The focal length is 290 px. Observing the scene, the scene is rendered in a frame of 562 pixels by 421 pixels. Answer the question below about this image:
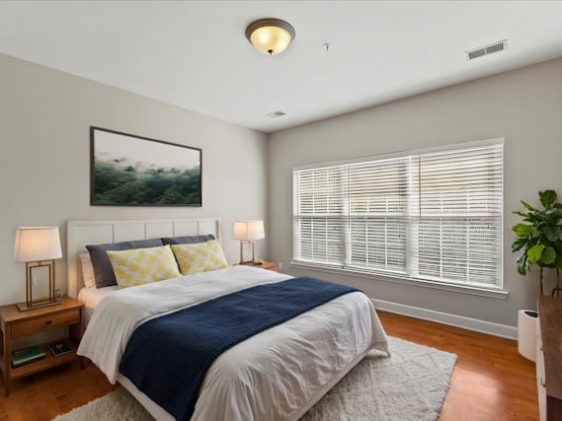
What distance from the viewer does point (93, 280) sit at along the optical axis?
2768 millimetres

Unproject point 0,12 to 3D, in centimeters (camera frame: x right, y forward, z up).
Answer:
(-193, 199, 137)

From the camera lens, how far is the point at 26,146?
260 cm

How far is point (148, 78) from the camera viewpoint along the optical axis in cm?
297

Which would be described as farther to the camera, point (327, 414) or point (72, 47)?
point (72, 47)

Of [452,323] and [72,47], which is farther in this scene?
[452,323]

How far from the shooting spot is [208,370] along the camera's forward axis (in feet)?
4.73

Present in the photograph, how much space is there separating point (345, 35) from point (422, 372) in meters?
2.74

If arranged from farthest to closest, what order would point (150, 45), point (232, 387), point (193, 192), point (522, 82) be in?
point (193, 192)
point (522, 82)
point (150, 45)
point (232, 387)

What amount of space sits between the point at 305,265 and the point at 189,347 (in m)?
3.15

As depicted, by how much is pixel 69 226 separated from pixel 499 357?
13.6ft

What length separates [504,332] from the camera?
3.03 metres

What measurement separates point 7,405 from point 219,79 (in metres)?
3.15

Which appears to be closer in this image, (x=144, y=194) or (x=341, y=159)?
(x=144, y=194)

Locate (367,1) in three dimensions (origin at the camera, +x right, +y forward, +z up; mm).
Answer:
(569, 1940, 1375)

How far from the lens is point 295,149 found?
4.71 metres

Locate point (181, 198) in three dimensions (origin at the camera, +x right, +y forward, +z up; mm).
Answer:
(-1293, 3789, 155)

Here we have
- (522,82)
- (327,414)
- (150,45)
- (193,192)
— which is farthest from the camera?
(193,192)

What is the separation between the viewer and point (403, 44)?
8.03ft

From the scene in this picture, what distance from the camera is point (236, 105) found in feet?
12.3

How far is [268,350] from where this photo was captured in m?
1.59

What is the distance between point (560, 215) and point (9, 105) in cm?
477

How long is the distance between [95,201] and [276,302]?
7.23 ft
